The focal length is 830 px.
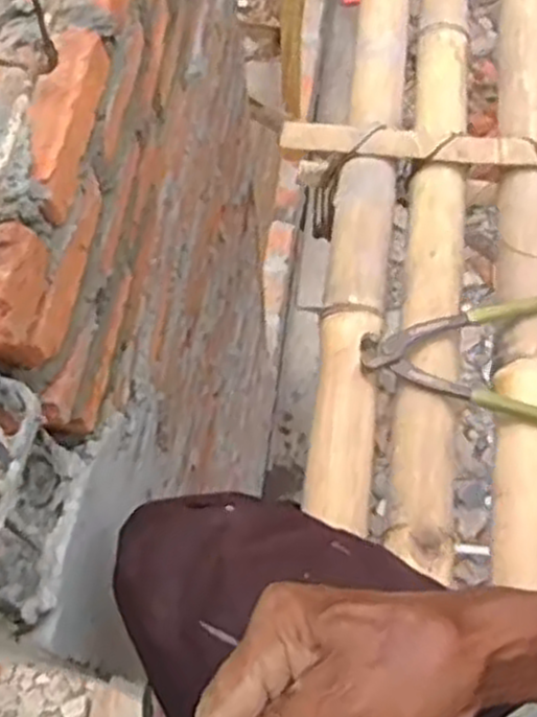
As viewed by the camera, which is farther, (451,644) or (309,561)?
(309,561)

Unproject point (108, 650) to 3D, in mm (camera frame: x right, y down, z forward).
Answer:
(-162, 294, 878)

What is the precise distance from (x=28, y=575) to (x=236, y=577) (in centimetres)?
18.2

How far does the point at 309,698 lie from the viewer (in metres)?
0.328

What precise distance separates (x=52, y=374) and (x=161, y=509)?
0.159m

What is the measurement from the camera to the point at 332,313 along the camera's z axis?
30.68 inches

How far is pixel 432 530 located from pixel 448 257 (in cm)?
26.3

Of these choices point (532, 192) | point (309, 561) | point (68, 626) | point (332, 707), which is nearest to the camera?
point (332, 707)

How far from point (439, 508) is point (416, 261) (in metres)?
0.244

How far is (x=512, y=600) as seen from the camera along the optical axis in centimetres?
34.7

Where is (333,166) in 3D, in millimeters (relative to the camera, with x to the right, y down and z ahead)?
(73, -216, 918)

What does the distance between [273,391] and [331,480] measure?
2144 millimetres

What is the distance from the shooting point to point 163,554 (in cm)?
67.4

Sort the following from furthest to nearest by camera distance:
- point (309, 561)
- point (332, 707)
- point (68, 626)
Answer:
point (68, 626)
point (309, 561)
point (332, 707)

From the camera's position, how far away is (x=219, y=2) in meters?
1.135

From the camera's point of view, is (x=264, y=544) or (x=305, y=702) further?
(x=264, y=544)

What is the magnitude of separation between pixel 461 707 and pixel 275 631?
76 mm

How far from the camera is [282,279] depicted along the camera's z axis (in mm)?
2895

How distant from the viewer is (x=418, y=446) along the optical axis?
0.731 metres

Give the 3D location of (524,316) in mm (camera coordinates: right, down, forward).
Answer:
(240, -40, 773)

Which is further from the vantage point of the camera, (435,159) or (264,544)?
(435,159)

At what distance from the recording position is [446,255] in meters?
0.803

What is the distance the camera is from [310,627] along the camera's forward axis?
13.28 inches
